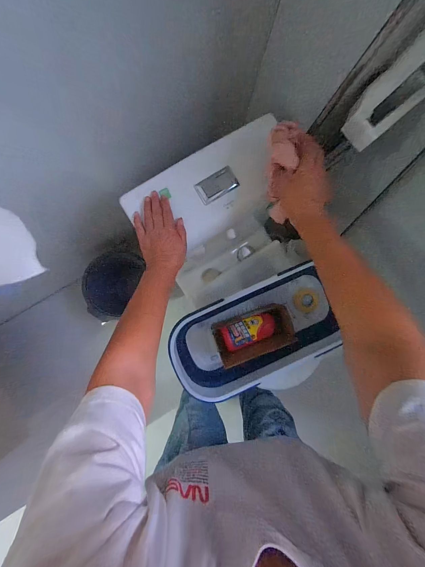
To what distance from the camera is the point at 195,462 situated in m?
0.315

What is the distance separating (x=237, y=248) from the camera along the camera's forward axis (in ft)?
2.769

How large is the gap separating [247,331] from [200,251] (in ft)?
1.035

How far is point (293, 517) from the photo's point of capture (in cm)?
22.2

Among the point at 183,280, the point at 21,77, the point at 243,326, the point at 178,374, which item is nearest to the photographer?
the point at 21,77

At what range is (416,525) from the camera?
0.172m

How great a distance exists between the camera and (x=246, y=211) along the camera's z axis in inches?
31.55

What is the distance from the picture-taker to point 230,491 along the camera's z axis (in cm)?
26.8

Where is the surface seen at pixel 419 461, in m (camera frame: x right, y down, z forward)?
(0.173, 0.147, 0.204)

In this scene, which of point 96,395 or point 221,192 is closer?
point 96,395

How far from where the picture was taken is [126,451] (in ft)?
0.729

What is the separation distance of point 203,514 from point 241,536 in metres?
0.045

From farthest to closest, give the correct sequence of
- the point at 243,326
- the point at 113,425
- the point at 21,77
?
1. the point at 243,326
2. the point at 21,77
3. the point at 113,425

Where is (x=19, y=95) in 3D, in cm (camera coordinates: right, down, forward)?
(-29.2, -28.7, 34.8)

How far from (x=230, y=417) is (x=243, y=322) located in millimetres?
750

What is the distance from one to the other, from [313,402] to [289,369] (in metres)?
0.122

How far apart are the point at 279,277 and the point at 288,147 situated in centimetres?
34.4

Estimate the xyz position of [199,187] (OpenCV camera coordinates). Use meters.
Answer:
(-0.027, -0.204, 0.491)

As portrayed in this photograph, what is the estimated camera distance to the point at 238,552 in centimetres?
19.5

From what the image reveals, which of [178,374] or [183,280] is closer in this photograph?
[178,374]

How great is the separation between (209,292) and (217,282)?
0.046m

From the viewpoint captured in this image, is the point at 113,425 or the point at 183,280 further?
the point at 183,280

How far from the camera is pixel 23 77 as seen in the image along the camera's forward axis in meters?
0.347
